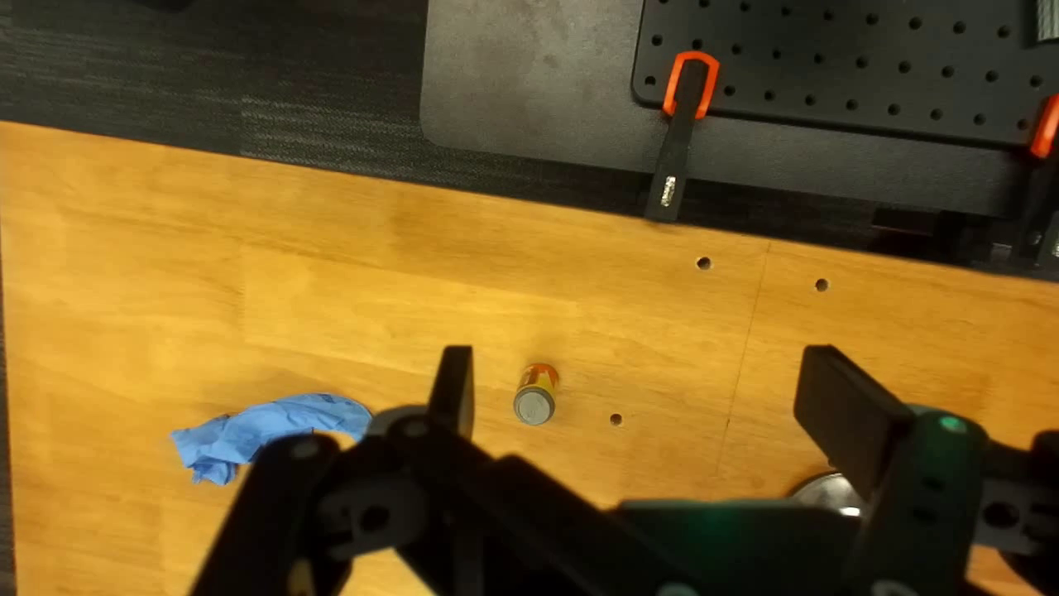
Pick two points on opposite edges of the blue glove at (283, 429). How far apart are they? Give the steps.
Physical size ≈ 14.6 cm
Edge pixels: (183, 462), (361, 405)
Size in the image = √((361 - 183)² + (462 - 405)²) = 187 px
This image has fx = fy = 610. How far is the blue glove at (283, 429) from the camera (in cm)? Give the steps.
Depth = focal length · physical size / size in the image = 610 · 14.6 / 187 = 47.6 cm
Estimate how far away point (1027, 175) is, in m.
0.405
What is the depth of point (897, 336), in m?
0.423
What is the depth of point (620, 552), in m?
0.074
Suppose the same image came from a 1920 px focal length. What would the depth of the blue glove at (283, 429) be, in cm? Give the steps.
Depth = focal length · physical size / size in the image = 1920 · 14.6 / 187 = 149.9 cm
